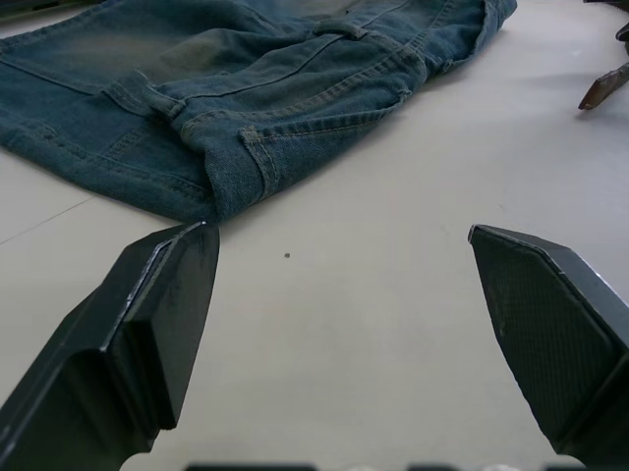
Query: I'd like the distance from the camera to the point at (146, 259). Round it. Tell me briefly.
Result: Roughly 7 centimetres from the viewpoint.
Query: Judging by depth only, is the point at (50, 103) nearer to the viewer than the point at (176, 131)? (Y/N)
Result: N
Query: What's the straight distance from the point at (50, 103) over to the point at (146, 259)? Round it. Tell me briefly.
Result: ~31 centimetres
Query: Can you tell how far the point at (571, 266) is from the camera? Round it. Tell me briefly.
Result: Roughly 7 centimetres from the viewpoint.
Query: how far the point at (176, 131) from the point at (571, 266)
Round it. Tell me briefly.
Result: About 25 centimetres apart.
